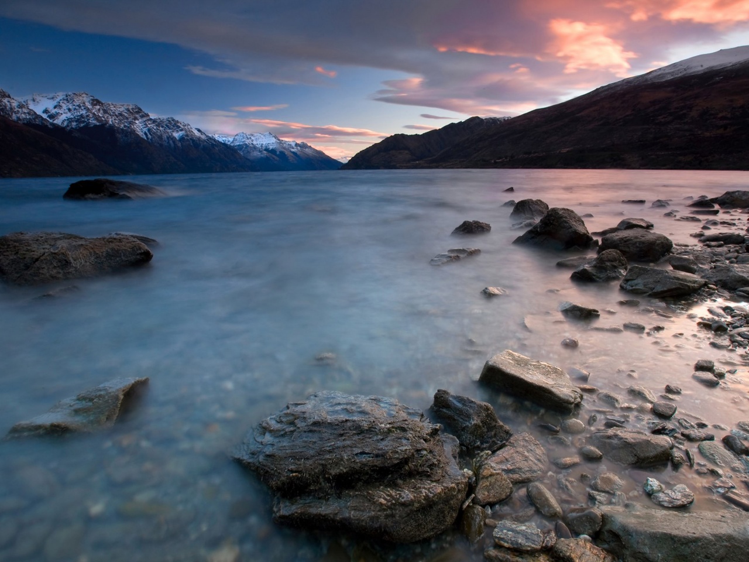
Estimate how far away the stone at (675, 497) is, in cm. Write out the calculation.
Opposite edges: (656, 503), (690, 490)
Real size ≈ 22.2 cm
Apparent size = √((690 - 656)² + (503 - 490)²) = 36 px
Focal length ≈ 370 px
Depth = focal length · real size / apparent size = 370 · 22.2 / 36 = 228.2 cm
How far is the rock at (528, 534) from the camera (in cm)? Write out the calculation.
Opposite edges: (492, 533), (556, 541)
Real size ≈ 35.0 cm
Apparent size = √((556 - 492)² + (541 - 533)²) = 64 px
Depth = focal length · real size / apparent size = 370 · 35.0 / 64 = 202.3 cm
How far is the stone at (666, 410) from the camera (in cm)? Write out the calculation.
Opposite edges: (652, 409), (676, 409)
Real size ≈ 19.8 cm
Apparent size = 676 - 652 = 24 px
Depth = focal length · real size / apparent size = 370 · 19.8 / 24 = 305.2 cm
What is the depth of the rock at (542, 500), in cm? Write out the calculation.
Opposite edges: (531, 482), (559, 518)
Real size ≈ 27.9 cm
Apparent size = √((559 - 531)² + (518 - 482)²) = 46 px
Depth = focal length · real size / apparent size = 370 · 27.9 / 46 = 224.4 cm
